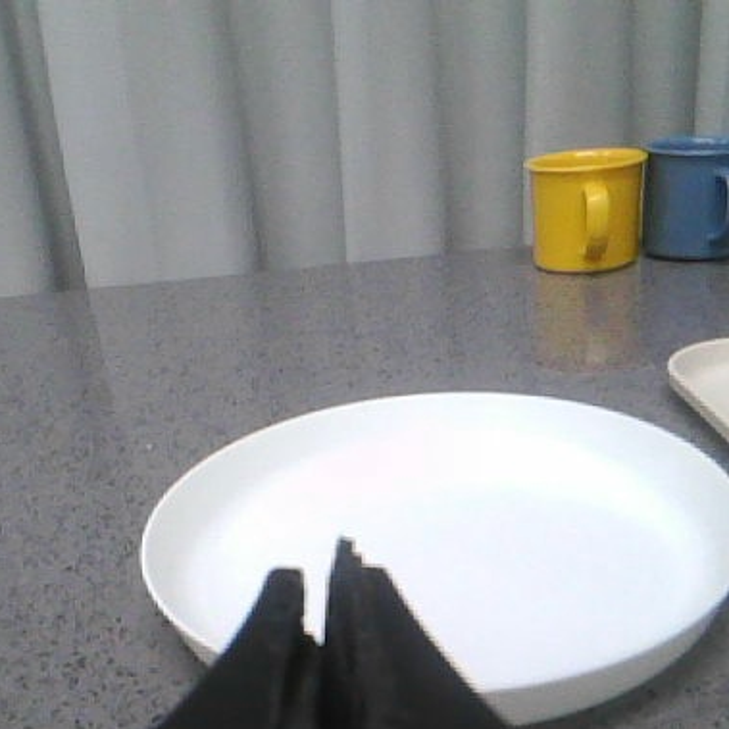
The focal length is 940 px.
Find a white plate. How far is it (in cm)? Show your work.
Location: (456, 522)
Opposite edges: (169, 488), (726, 597)
Size in pixels = √((726 − 169)² + (597 − 488)²) = 568 px
Actual size ≈ 17.9 cm
Distance = focal length × actual size / size in pixels = 940 × 17.9 / 568 = 29.6 cm
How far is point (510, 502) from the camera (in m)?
0.335
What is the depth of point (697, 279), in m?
0.575
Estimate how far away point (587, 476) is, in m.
0.340
